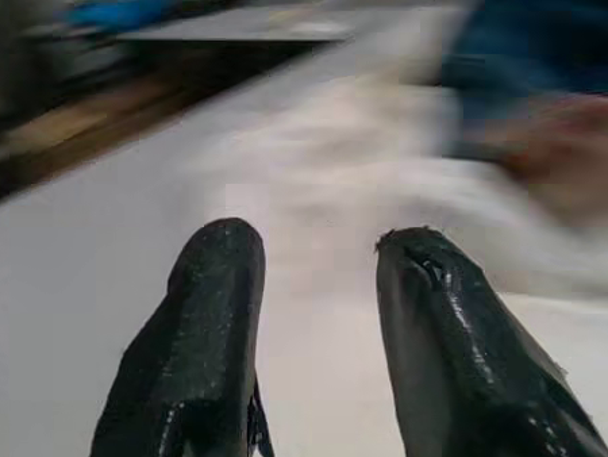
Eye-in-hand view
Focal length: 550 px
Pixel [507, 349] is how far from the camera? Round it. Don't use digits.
Seven centimetres
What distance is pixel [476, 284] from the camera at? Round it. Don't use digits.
Seven centimetres
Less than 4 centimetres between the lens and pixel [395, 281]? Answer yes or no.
No
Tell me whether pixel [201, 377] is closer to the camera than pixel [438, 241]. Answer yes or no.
Yes
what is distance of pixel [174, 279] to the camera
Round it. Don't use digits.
Eight centimetres
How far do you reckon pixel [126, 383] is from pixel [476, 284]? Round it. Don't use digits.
Five centimetres
